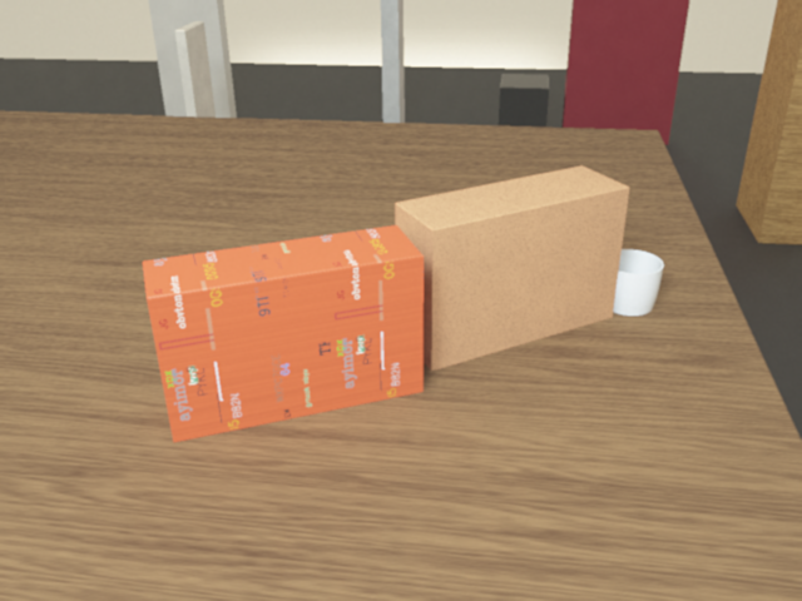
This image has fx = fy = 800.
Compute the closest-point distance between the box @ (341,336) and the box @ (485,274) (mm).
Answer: roughly 11 millimeters
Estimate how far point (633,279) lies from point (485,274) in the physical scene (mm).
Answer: roughly 148 millimeters
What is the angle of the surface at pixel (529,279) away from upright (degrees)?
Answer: roughly 0°
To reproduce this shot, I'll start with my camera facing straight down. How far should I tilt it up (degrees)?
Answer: roughly 62°
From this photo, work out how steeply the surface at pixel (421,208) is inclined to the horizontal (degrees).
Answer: roughly 0°
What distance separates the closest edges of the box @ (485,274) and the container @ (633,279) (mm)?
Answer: roughly 4 millimeters
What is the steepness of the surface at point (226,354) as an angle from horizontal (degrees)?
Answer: roughly 90°
